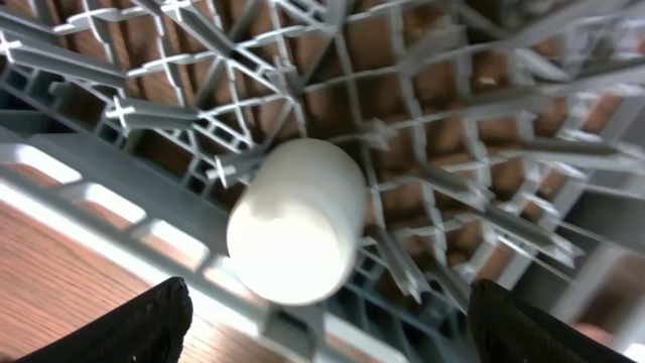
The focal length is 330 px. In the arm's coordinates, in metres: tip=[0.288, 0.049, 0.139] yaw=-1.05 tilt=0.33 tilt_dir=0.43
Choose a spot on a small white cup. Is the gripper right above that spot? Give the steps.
Small white cup: at (297, 222)
Where the gripper would land: (319, 247)
Offset right in the picture ≈ -0.009 m
Offset up in the picture ≈ 0.011 m
Picture right, in the arm's axes = (cos(yaw), sin(yaw)) = (cos(-1.05), sin(-1.05)) = (0.498, -0.867)
Picture up, in the arm's axes = (-sin(yaw), cos(yaw)) = (0.867, 0.498)
Move = offset right · picture right + offset up · picture up = -0.009 · (0.498, -0.867) + 0.011 · (0.867, 0.498) = (0.005, 0.013) m
New position = tip + move = (0.288, 0.049) + (0.005, 0.013) = (0.293, 0.062) m
Distance to move = √(0.005² + 0.013²) = 0.014 m
Lined up (within 0.02 m)? 0.014 < 0.02, so yes
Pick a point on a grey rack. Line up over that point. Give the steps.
Grey rack: at (474, 111)
Where the gripper would land: (319, 247)
Offset right in the picture ≈ 0.106 m
Offset up in the picture ≈ 0.066 m
Picture right, in the arm's axes = (cos(yaw), sin(yaw)) = (cos(-1.05), sin(-1.05)) = (0.498, -0.867)
Picture up, in the arm's axes = (-sin(yaw), cos(yaw)) = (0.867, 0.498)
Move = offset right · picture right + offset up · picture up = 0.106 · (0.498, -0.867) + 0.066 · (0.867, 0.498) = (0.110, -0.059) m
New position = tip + move = (0.288, 0.049) + (0.110, -0.059) = (0.398, -0.010) m
Distance to move = √(0.110² + (-0.059)²) = 0.125 m
Lined up before the move (within 0.02 m)? 0.125 ≥ 0.02, so no
